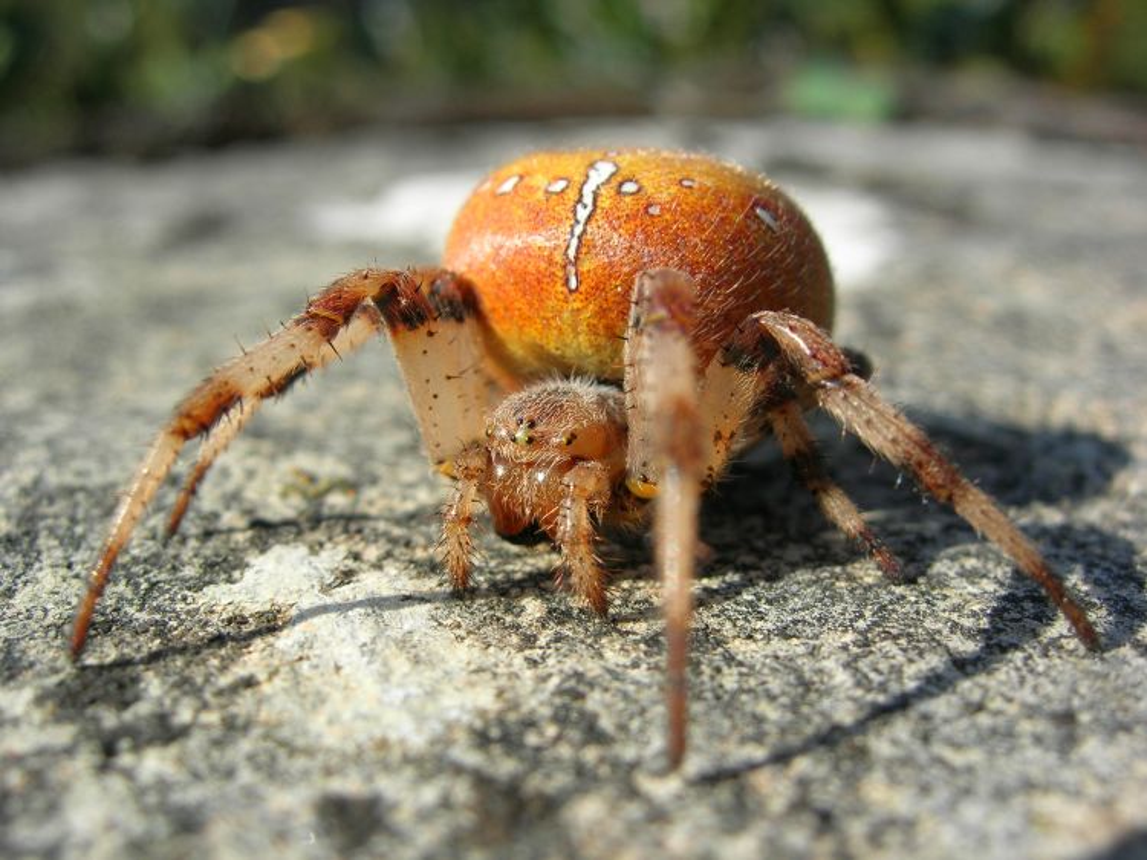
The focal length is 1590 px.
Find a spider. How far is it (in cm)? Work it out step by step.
Pixel: (598, 371)
Edge pixels: (216, 371), (1034, 547)
Span in pixels = √((1034 − 216)² + (547 − 371)²) = 837 px
Actual span ≈ 2.7 cm
Distance from the camera = focal length × actual span ÷ span in pixels = 1590 × 2.7 ÷ 837 = 5.1 cm
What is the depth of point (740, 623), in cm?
4.9
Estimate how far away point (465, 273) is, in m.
0.054
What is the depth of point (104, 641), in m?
0.048
